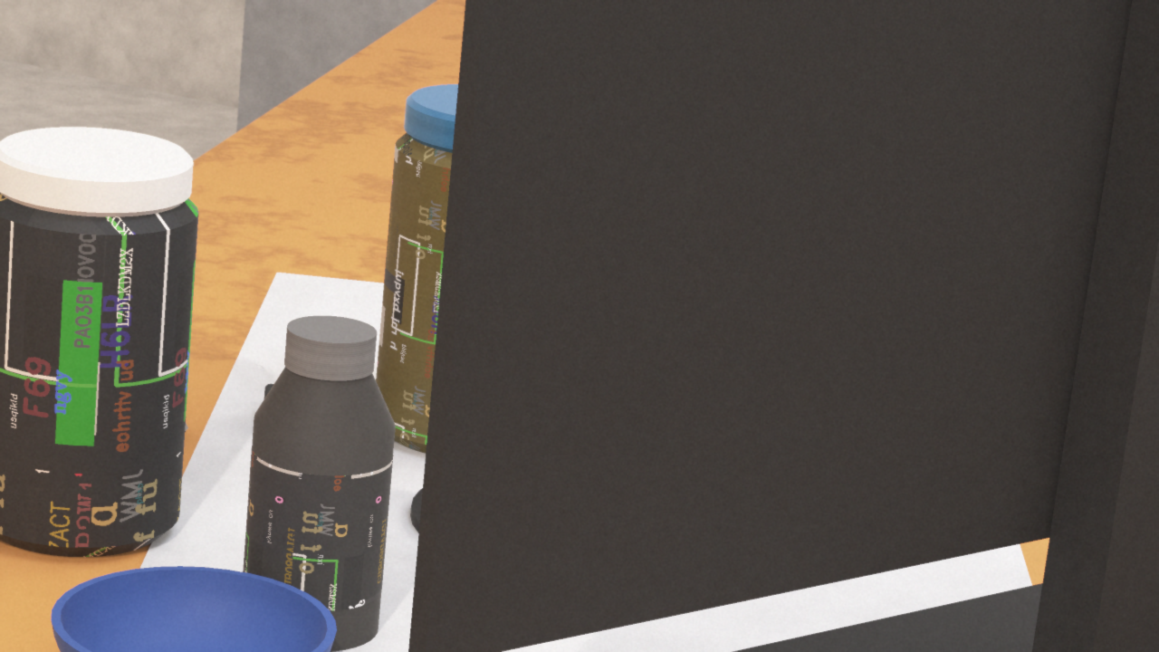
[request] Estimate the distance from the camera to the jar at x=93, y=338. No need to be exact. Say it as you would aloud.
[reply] one hundred four centimetres
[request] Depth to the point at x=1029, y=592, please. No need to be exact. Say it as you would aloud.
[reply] one hundred ten centimetres
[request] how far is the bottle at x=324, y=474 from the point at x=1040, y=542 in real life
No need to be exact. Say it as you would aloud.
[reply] thirty-three centimetres
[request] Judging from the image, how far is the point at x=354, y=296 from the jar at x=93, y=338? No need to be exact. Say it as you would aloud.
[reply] thirty-seven centimetres
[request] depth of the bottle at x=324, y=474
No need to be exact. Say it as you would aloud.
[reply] ninety-nine centimetres
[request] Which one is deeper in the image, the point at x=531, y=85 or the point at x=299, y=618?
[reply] the point at x=299, y=618
